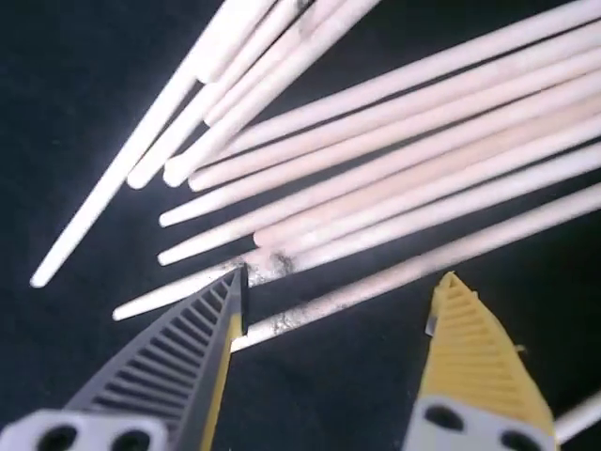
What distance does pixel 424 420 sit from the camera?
0.074 meters

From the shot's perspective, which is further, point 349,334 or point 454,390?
point 349,334

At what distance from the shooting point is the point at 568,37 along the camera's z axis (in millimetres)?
116

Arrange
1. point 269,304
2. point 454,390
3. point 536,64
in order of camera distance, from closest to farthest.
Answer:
point 454,390 → point 536,64 → point 269,304

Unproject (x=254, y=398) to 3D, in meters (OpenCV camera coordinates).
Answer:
(-0.013, 0.065, 0.155)

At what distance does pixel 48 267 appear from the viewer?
14.8 cm

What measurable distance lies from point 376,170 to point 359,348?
61mm

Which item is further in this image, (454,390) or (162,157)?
(162,157)

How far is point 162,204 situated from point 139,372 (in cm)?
6.3

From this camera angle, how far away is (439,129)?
0.416 feet

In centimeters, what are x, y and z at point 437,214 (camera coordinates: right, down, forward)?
(4.5, -0.1, 13.0)

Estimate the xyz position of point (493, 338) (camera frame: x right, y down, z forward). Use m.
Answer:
(0.047, 0.027, 0.099)

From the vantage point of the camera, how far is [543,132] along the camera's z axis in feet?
0.403

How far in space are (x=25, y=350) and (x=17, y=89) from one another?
0.307ft

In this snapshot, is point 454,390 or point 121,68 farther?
point 121,68

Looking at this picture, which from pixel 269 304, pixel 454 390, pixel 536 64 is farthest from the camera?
pixel 269 304

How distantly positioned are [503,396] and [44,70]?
14.9 centimetres

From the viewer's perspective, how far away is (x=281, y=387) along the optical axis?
15.3 centimetres

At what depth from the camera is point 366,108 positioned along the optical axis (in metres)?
0.126

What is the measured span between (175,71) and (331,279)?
0.081 metres

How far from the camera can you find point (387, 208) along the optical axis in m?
0.131

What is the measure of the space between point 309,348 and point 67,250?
0.089 meters

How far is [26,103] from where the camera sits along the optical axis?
135 mm
